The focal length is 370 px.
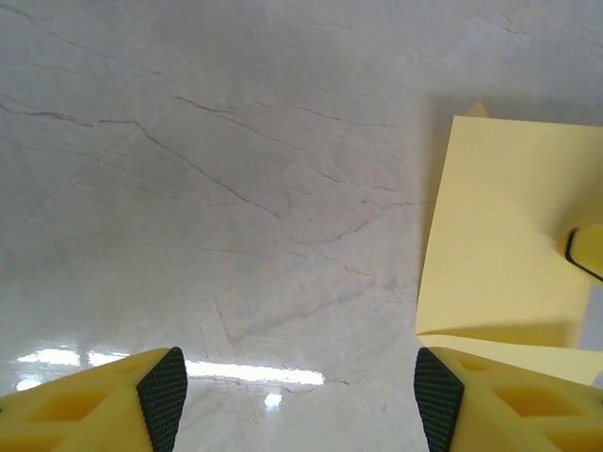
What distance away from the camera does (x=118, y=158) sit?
118mm

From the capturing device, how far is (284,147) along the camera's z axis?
0.454 feet

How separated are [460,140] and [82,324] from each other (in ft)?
0.56

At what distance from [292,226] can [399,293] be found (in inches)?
2.48

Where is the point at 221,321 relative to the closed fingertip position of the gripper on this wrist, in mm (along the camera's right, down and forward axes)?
(-29, 0, 46)

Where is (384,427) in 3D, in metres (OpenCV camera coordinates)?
(0.043, 0.098, 0.178)

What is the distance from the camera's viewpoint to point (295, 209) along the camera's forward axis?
5.66 inches

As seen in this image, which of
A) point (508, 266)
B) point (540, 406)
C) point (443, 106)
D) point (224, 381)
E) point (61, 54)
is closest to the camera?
point (540, 406)

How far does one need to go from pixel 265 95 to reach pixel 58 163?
7.1 centimetres

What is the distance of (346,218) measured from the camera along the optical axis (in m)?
0.15

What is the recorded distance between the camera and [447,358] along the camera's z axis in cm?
8.0

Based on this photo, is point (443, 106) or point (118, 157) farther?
point (443, 106)

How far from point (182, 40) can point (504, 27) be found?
147 millimetres

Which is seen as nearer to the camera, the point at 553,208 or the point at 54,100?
the point at 54,100

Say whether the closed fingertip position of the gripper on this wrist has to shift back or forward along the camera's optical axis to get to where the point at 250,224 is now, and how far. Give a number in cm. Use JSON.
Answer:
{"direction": "forward", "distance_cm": 4.5}

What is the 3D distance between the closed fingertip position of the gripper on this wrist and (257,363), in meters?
0.06

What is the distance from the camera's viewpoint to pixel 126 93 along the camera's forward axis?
116 mm

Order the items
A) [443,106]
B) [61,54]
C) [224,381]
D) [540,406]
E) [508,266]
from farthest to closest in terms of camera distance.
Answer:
[508,266]
[443,106]
[224,381]
[61,54]
[540,406]

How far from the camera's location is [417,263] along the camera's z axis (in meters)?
0.17

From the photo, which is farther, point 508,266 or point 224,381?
point 508,266

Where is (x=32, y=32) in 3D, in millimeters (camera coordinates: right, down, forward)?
(-75, -56, 105)

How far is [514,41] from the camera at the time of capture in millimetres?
174

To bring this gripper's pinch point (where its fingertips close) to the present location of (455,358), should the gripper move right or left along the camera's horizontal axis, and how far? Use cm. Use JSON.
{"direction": "right", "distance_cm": 3.4}

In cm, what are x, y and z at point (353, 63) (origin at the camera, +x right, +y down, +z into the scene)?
(2.3, -6.4, 14.4)

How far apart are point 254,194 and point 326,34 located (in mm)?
66

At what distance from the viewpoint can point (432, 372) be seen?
0.08 m

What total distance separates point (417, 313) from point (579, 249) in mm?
76
